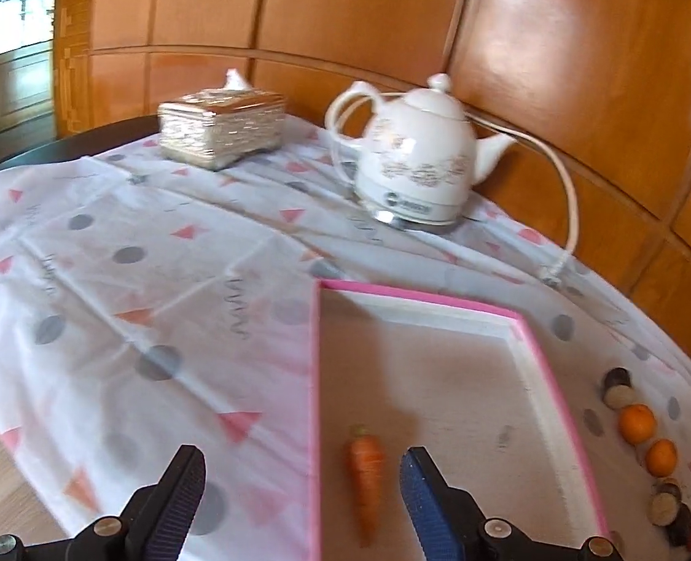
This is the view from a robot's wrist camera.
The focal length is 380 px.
Which object lies further away from the lens, the patterned tissue box at x=223, y=124 or the small carrot at x=367, y=480?
(A) the patterned tissue box
(B) the small carrot
A
Give me the depth of the white electric kettle at x=418, y=174.
(A) 28.6 cm
(B) 42.2 cm
B
Report the depth value at the pink-edged tray at x=559, y=410.
(A) 5.5 cm
(B) 11.4 cm
(C) 23.7 cm
C
Depth of the spot at x=261, y=113 from the viewer?
(A) 243.1 cm
(B) 52.3 cm
(C) 112.7 cm
(D) 524.1 cm
B
